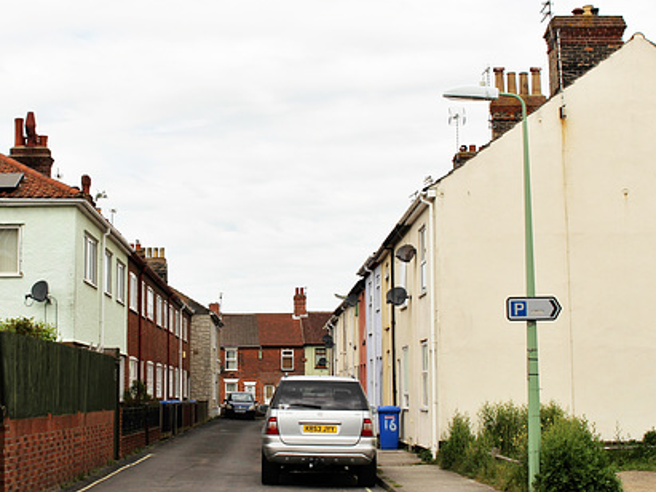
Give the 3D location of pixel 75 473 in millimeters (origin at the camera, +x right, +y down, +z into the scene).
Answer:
(-4347, 3928, 16953)

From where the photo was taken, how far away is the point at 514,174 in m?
22.0

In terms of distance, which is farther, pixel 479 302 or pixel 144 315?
pixel 144 315

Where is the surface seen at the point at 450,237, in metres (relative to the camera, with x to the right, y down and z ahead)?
(2.65, -0.19, 21.83)

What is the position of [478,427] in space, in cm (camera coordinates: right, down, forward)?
(307, 372, 2075)

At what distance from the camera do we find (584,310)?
70.9 ft

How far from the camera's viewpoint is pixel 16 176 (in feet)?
82.1

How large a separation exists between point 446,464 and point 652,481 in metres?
4.42

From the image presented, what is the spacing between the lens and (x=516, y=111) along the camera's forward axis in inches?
971

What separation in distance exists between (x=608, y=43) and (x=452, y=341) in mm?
7543

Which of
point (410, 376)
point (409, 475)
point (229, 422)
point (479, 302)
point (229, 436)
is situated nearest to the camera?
point (409, 475)

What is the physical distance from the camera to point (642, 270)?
21.7 m

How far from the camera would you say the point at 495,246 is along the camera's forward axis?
71.9 ft

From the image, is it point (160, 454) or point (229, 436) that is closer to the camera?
point (160, 454)

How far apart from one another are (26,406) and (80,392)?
4242mm

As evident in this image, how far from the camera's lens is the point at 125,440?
23518 millimetres

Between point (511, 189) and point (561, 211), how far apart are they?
1.14m

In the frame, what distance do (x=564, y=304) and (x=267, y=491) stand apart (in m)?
8.66

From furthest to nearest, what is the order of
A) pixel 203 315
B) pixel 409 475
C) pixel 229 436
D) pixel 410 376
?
pixel 203 315 → pixel 229 436 → pixel 410 376 → pixel 409 475

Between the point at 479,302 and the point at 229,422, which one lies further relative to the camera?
the point at 229,422

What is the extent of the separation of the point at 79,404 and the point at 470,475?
7.00 meters

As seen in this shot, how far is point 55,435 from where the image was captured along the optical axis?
1524 cm

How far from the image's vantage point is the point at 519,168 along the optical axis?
22.0 m
